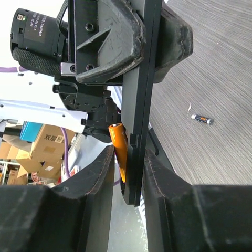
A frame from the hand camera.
Question: Guess how far the cardboard box at <12, 177> is from the lens.
Answer: 3.788 metres

Question: Guess how far the remote control at <140, 100> is from the lens.
Answer: 0.107 metres

Question: Guess how far the battery at <201, 119> is from the lens.
Answer: 0.347 metres

